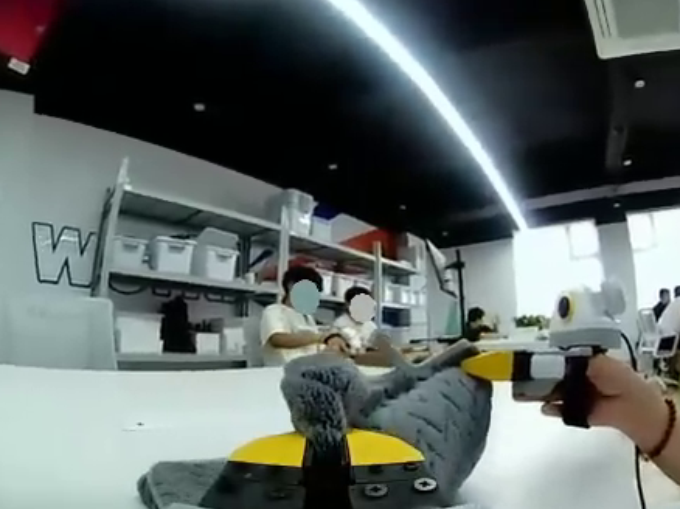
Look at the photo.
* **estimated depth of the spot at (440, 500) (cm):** 6.0
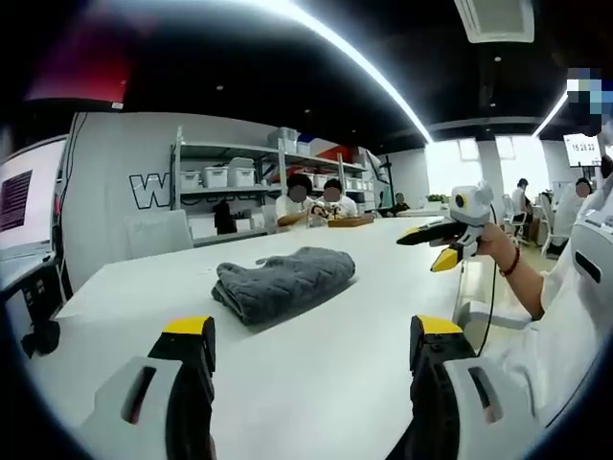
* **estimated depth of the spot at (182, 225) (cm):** 111.1
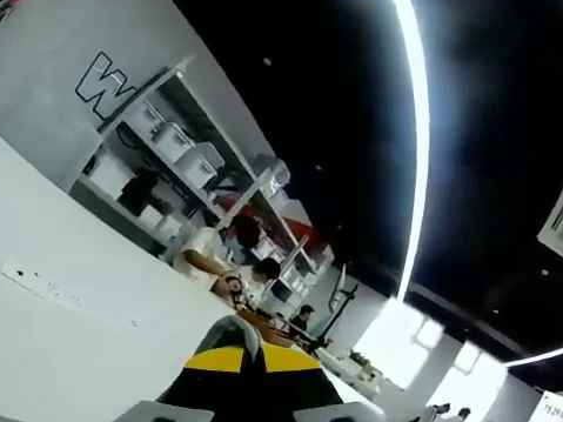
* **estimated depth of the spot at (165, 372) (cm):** 29.2
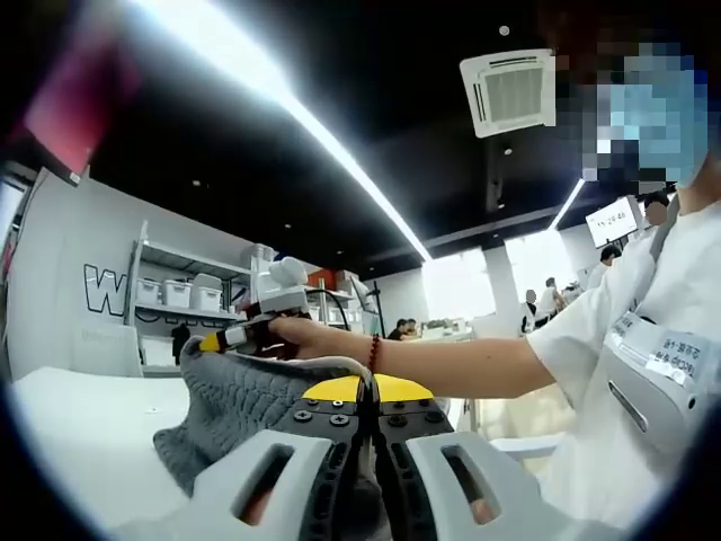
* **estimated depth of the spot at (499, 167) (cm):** 258.7
